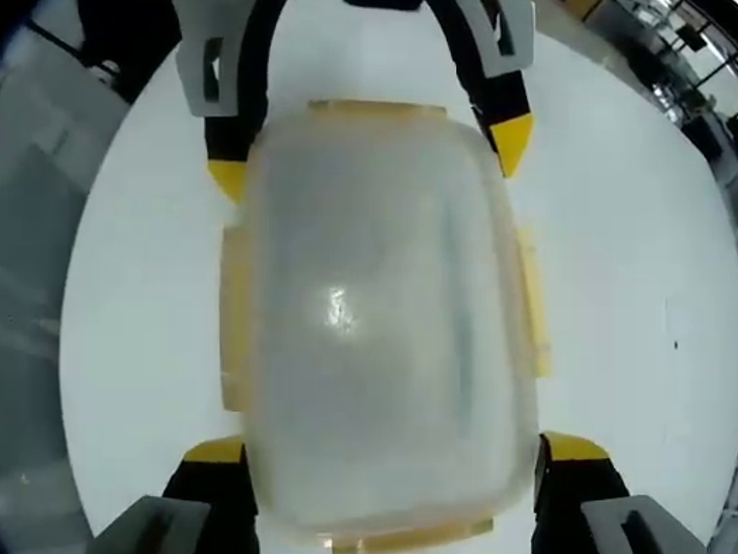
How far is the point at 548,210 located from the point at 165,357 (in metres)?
0.290

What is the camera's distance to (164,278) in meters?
0.158

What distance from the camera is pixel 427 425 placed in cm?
9.4

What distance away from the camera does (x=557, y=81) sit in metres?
0.265

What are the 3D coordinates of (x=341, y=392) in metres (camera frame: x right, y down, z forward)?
(-0.010, 0.039, 0.096)

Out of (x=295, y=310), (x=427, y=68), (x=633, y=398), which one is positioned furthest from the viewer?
(x=427, y=68)

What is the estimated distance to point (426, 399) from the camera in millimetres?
97

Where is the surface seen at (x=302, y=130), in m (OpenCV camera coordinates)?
(-0.031, -0.066, 0.122)

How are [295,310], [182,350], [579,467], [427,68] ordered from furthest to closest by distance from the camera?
[427,68] > [182,350] > [295,310] > [579,467]

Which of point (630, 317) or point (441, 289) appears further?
point (630, 317)

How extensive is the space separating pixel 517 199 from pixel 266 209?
17.7 cm

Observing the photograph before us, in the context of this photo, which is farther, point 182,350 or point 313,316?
point 182,350

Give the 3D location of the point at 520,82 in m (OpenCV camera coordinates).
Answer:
(0.056, -0.077, 0.086)

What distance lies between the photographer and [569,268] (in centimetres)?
19.1

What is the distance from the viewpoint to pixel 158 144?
0.182 m

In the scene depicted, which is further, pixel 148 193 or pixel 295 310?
pixel 148 193

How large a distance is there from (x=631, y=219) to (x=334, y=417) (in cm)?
33.2

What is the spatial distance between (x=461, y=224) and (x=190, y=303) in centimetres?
15.5

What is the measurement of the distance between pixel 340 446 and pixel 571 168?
0.287 meters

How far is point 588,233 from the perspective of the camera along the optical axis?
0.202 metres

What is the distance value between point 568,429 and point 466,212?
17.5cm

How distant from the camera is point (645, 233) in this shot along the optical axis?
0.218m

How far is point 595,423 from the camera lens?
161mm
